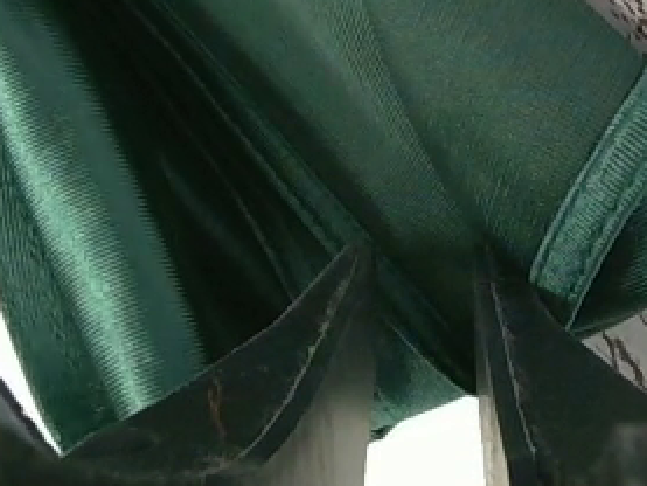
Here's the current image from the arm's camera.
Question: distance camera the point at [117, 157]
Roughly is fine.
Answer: 15 centimeters

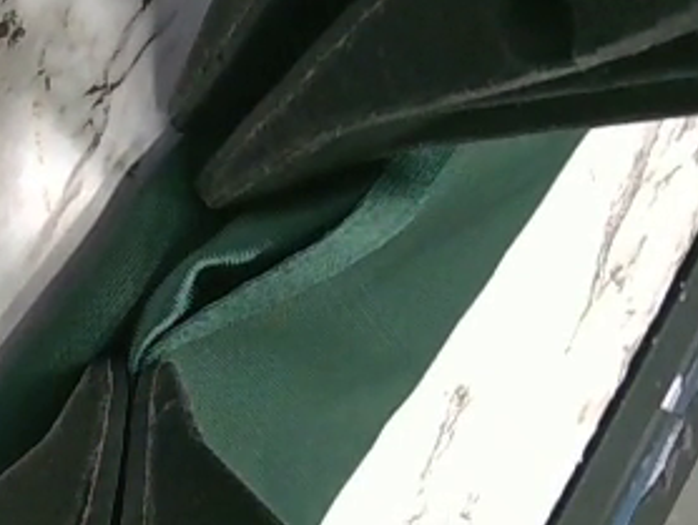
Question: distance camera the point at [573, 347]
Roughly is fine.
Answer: 33 centimeters

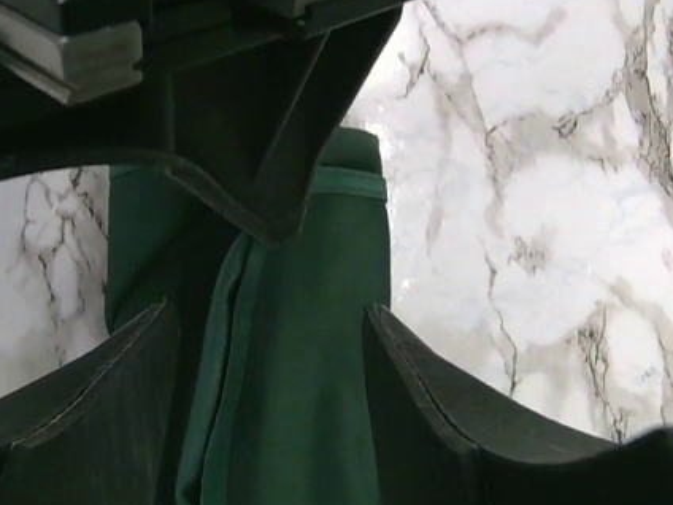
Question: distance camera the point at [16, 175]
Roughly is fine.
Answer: 8 centimeters

